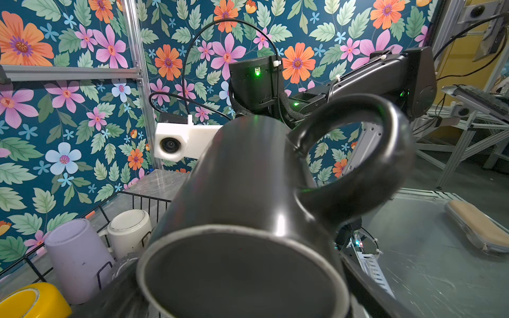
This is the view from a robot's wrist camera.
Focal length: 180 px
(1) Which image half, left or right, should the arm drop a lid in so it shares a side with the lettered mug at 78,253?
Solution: left
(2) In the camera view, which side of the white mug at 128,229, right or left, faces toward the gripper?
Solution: right
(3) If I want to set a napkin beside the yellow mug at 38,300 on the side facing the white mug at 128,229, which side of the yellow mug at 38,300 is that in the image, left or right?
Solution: right
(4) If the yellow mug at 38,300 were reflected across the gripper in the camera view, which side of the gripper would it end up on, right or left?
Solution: right
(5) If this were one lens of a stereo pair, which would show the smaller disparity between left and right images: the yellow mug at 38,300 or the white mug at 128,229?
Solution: the white mug
